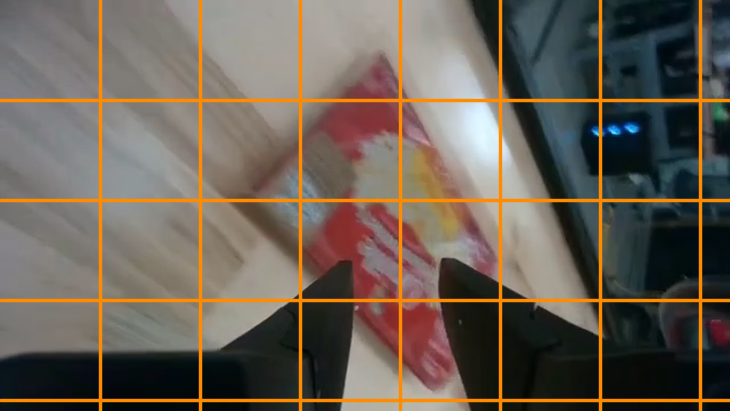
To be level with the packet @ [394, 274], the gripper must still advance 8 cm.
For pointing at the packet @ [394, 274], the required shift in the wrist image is down.
